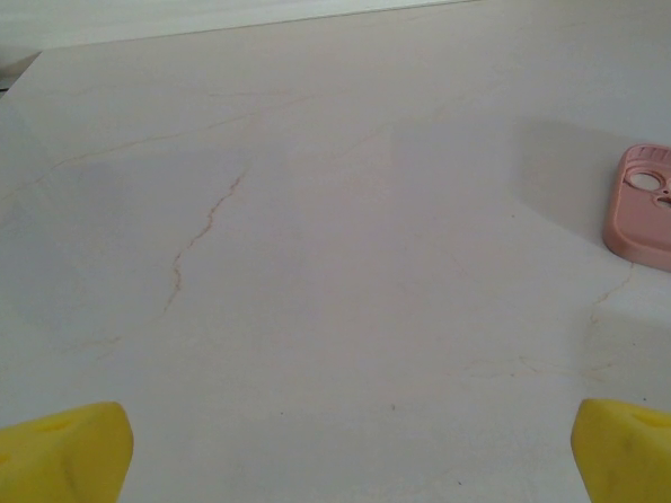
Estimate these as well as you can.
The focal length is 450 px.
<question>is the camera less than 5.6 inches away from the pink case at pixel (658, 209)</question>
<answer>No</answer>
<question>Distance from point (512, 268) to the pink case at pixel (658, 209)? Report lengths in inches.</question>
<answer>3.2 inches</answer>
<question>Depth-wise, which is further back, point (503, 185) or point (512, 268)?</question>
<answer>Point (503, 185)</answer>
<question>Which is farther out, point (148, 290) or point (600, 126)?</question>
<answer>Point (600, 126)</answer>
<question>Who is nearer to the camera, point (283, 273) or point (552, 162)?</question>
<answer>Point (283, 273)</answer>
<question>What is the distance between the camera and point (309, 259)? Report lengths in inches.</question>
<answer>8.3 inches</answer>
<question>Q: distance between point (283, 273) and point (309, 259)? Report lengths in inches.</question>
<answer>0.6 inches</answer>
